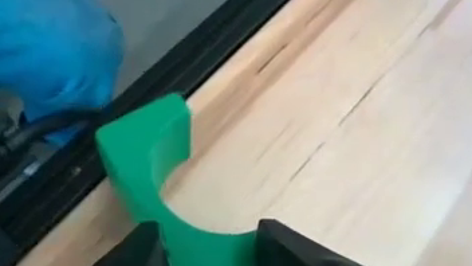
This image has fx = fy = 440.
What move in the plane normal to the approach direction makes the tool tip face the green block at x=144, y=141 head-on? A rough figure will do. 2 cm left and 2 cm up, then it's aligned.
